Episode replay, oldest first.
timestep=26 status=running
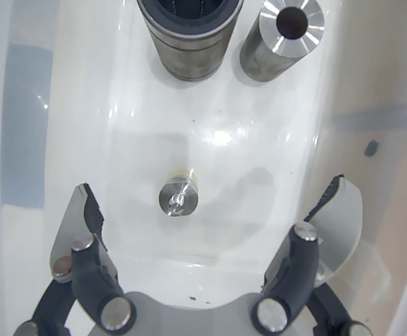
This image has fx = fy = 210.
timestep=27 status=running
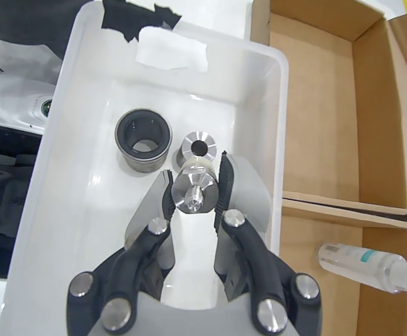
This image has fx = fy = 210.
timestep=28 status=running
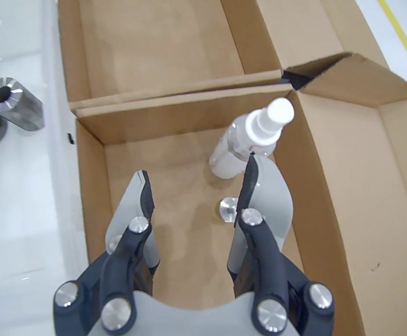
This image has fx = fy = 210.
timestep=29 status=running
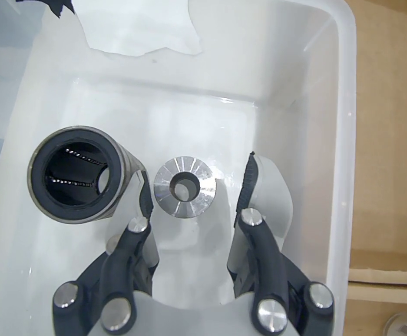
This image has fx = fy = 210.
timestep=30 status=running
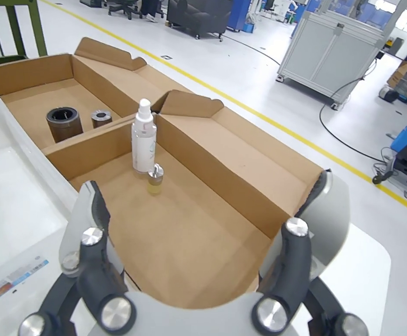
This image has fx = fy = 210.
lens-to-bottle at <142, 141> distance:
342 millimetres
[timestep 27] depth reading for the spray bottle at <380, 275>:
196 millimetres
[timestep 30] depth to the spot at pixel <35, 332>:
61 millimetres
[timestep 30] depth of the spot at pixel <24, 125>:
418 millimetres
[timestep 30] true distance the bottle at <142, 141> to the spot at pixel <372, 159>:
2373 millimetres
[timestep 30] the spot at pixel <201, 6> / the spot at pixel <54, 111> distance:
3886 millimetres
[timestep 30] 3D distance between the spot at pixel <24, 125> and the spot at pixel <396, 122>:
4182 millimetres
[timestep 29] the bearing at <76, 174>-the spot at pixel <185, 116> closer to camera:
the bearing at <76, 174>
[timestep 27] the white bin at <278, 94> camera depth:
203 millimetres
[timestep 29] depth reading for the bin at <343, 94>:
93 millimetres
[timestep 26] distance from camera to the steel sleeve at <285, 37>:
121 millimetres
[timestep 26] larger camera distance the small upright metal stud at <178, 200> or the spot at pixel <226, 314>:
the small upright metal stud at <178, 200>
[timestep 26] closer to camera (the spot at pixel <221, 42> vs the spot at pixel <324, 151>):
the spot at pixel <221, 42>
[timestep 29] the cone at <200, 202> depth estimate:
126 millimetres
